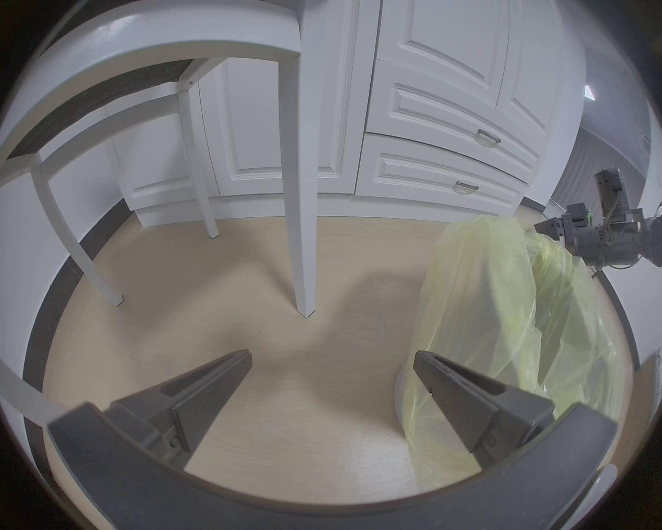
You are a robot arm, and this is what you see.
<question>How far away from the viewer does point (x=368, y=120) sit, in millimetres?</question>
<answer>357 mm</answer>
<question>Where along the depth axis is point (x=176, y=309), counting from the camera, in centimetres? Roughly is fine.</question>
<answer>30 cm</answer>
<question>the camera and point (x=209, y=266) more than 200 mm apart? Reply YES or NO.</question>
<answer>YES</answer>
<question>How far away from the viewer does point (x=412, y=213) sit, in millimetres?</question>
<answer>584 mm</answer>
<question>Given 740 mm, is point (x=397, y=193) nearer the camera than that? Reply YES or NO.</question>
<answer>YES</answer>
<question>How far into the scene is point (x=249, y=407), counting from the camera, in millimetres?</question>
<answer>208 mm</answer>
